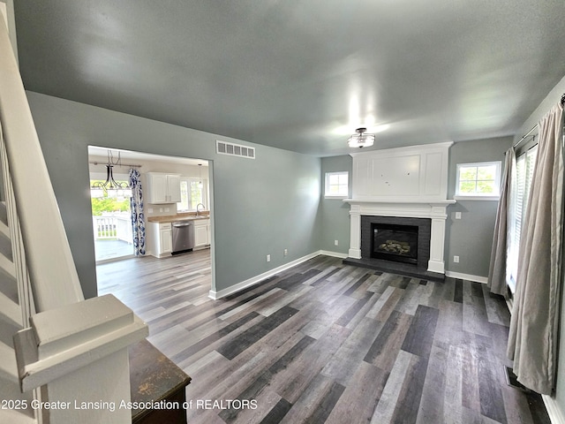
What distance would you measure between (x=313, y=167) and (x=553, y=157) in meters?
4.19

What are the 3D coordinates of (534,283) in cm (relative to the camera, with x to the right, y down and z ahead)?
(185, 53, 176)

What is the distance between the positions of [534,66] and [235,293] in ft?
13.2

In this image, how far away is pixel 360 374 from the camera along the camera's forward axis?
214cm

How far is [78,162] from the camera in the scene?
7.35 ft

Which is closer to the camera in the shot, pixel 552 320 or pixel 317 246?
pixel 552 320

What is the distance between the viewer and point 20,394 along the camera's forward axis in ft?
2.46

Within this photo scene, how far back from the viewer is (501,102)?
232cm

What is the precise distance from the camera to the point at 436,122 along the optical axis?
2.95 meters

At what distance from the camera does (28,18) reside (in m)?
1.18

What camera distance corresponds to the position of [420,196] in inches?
180

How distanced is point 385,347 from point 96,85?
3.55 meters

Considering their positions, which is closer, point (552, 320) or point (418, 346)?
point (552, 320)

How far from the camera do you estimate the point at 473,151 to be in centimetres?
410

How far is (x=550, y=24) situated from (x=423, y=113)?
1.38 meters

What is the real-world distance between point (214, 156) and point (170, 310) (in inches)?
87.0

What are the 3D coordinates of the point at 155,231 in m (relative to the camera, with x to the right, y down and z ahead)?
(-3.16, 0.50, 5.99)

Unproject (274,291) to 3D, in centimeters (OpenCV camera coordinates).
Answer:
(-12, 128, 389)

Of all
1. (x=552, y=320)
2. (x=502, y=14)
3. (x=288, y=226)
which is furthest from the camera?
(x=288, y=226)

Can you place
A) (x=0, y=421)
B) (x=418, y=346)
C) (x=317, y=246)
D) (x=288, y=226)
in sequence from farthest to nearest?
1. (x=317, y=246)
2. (x=288, y=226)
3. (x=418, y=346)
4. (x=0, y=421)

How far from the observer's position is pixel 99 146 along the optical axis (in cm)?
239

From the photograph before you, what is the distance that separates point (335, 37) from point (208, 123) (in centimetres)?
197
